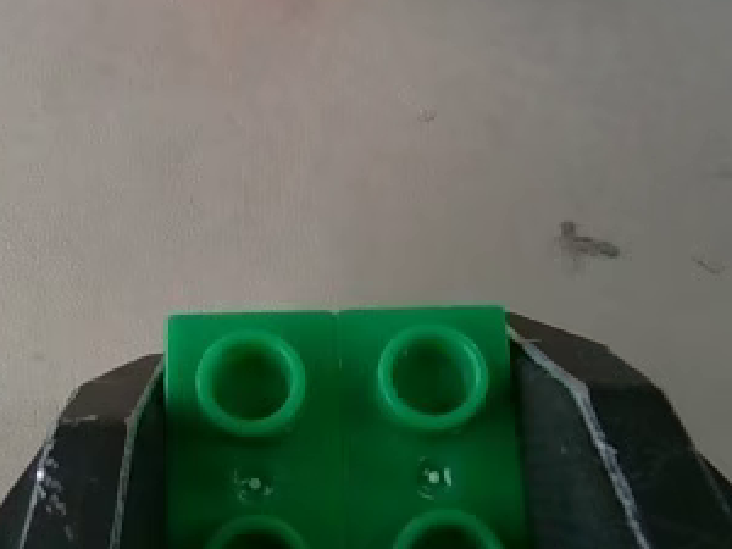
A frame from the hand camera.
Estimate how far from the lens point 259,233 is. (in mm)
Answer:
About 136 mm from the camera.
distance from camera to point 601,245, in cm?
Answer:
Maybe 14.2 cm.
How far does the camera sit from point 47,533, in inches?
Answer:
Point 47,533 sits about 2.5 in away.
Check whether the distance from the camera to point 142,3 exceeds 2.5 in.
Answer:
yes
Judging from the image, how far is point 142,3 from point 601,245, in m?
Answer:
Straight line: 0.080 m.
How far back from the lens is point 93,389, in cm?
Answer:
The camera is 8.5 cm from point 93,389.
